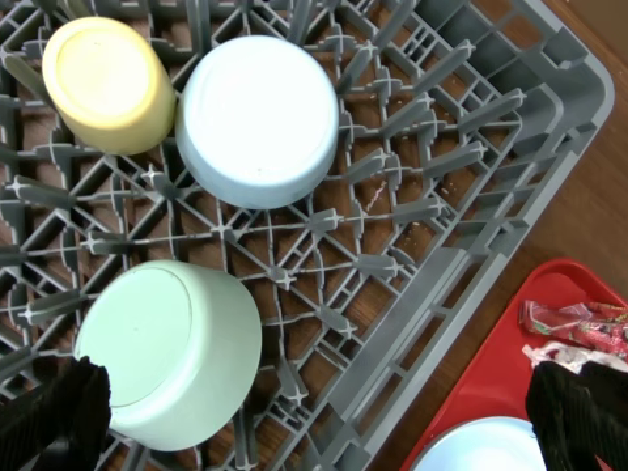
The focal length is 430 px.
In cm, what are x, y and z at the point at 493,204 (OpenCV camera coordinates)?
(15.1, -2.6, 35.4)

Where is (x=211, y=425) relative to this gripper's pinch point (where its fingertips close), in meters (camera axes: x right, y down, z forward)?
(-0.059, 0.076, 0.148)

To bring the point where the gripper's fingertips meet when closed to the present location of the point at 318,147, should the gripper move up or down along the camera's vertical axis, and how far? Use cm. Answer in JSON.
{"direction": "up", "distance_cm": 9.1}

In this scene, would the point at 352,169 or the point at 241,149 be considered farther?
the point at 352,169

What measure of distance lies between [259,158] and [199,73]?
2.53 inches

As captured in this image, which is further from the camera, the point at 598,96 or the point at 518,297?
the point at 518,297

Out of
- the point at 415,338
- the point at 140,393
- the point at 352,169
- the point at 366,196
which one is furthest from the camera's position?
the point at 366,196

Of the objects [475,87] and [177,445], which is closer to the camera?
[177,445]

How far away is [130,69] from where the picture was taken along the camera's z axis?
0.224 m

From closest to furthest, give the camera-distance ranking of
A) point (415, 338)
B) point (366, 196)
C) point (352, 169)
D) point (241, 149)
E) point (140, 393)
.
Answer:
point (140, 393)
point (241, 149)
point (415, 338)
point (352, 169)
point (366, 196)

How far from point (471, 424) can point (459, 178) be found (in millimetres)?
225

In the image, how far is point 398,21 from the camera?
330 millimetres

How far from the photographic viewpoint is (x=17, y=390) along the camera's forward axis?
31.4 cm

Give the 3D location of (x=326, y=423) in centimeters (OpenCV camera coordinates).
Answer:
(1.0, 15.0, 33.7)

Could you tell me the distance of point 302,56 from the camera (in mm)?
275

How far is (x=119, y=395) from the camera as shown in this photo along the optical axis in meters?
0.235

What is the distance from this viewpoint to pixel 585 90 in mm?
324

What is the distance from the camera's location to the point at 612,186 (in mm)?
429

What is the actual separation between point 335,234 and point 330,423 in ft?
0.493

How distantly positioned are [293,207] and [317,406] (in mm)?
167

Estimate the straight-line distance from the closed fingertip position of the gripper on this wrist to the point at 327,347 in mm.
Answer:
271

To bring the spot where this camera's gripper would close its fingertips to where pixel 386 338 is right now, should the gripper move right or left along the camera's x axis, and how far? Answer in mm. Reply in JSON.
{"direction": "right", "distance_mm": 58}

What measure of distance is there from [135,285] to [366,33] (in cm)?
28.6

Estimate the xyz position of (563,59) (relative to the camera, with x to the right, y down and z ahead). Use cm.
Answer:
(19.2, -13.6, 32.3)

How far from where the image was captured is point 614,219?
428mm

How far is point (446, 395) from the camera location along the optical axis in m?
0.386

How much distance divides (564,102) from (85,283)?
0.408 m
